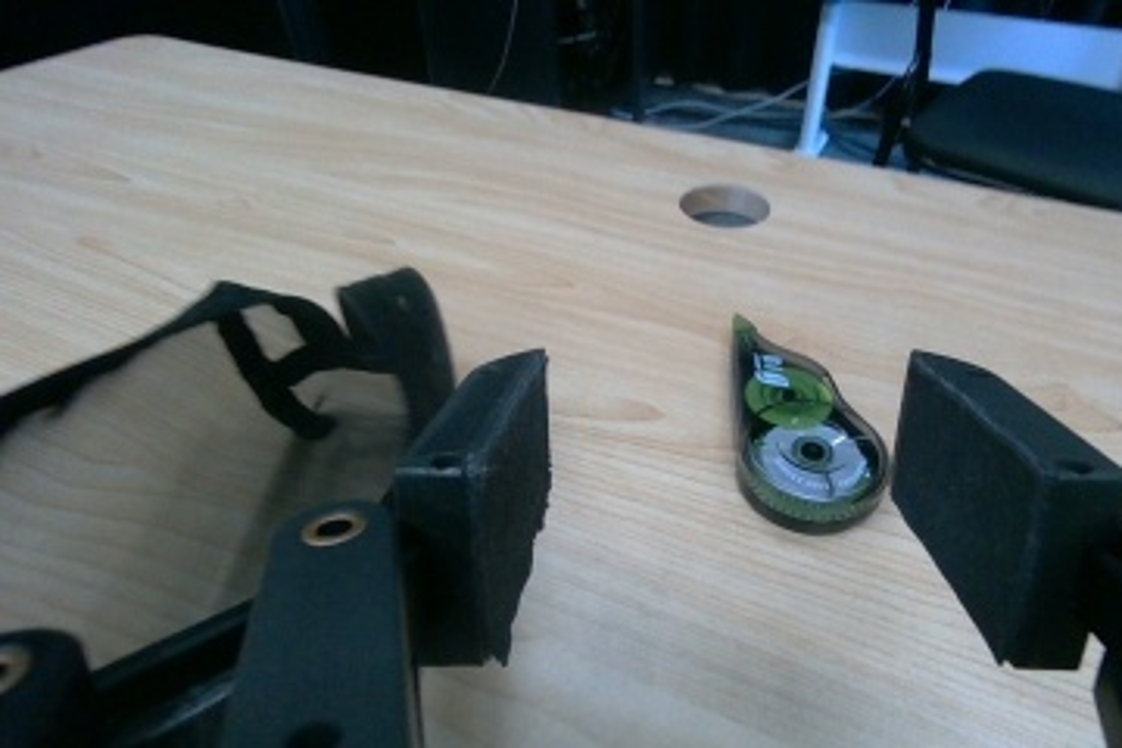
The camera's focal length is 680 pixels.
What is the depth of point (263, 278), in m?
0.31
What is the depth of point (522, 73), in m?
1.53
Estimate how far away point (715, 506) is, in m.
0.22
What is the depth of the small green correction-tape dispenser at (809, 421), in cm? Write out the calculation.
True span ≈ 4.2 cm
Edge pixels: (735, 426), (860, 419)
Span in the image = √((860 − 735)² + (426 − 419)²) = 125 px
Depth = focal length × true span ÷ span in the image = 680 × 4.2 ÷ 125 = 22.8 cm
